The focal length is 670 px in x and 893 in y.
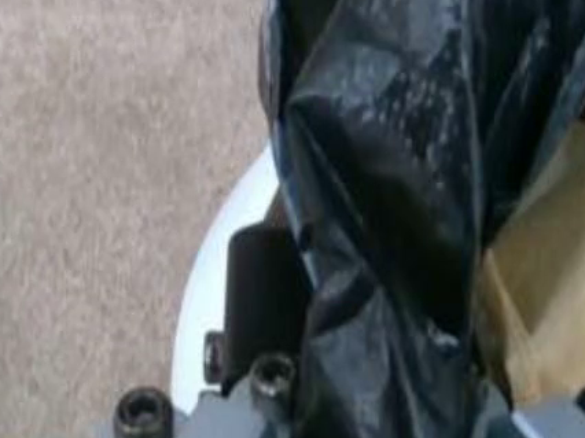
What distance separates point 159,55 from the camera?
23.12 inches

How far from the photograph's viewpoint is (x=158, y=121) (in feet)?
1.837

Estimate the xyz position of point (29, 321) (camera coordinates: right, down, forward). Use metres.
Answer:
(-0.185, 0.054, 0.462)

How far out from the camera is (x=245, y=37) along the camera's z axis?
2.053 ft

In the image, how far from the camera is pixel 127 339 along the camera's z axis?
0.480 m

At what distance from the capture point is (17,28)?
1.816 ft

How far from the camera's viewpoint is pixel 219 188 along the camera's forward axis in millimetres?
552

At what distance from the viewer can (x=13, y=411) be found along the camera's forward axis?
43.6 centimetres

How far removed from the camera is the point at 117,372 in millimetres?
467

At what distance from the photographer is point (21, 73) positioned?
538mm
